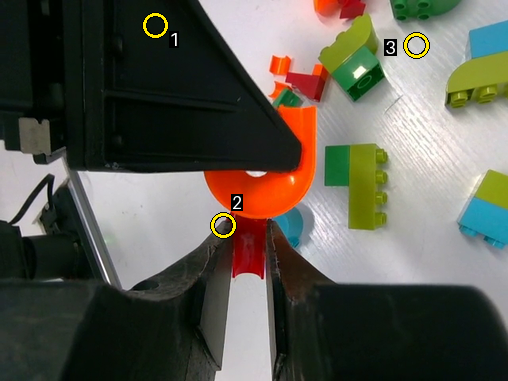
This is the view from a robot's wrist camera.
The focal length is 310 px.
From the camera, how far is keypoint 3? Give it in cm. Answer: 24 centimetres
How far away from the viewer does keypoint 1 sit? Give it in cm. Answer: 10 centimetres
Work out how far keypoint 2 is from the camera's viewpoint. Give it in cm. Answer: 13 centimetres
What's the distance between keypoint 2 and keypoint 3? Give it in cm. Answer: 22 centimetres
